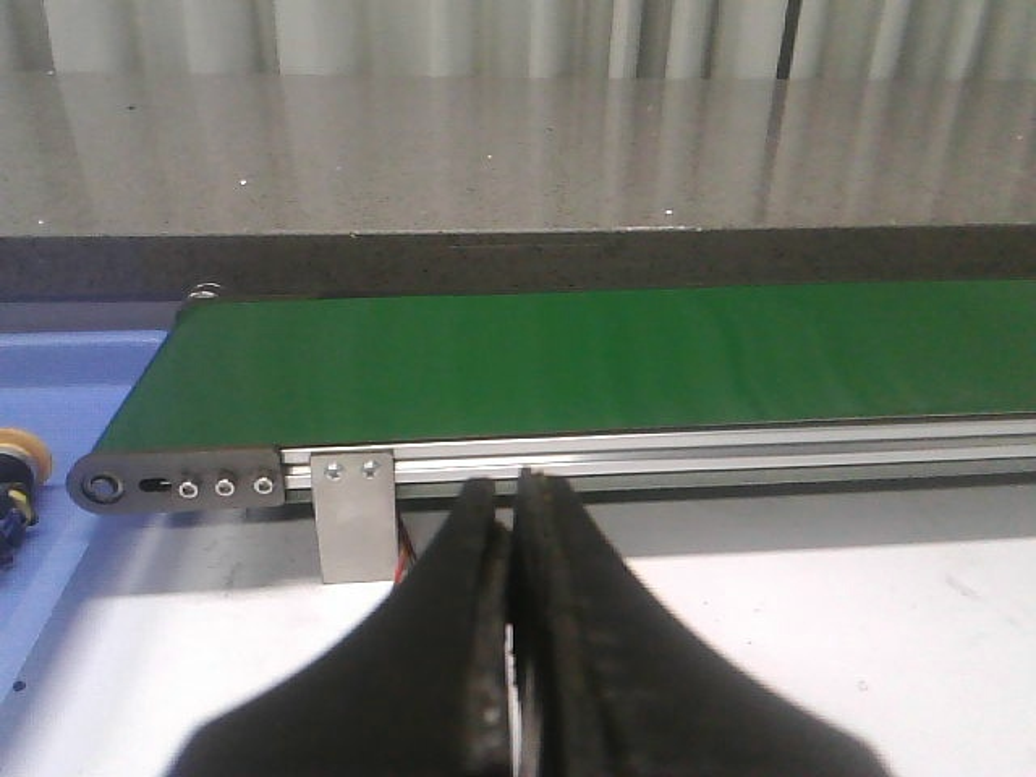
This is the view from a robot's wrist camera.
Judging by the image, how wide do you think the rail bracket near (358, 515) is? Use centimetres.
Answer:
About 3.4 cm.
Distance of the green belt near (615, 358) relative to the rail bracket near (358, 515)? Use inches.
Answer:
Looks like 5.8 in.
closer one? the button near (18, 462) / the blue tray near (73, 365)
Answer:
The closer one is the button.
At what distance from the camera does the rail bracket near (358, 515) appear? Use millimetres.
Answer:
338 mm.
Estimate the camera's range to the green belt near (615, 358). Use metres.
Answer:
The green belt near (615, 358) sits about 0.396 m away.
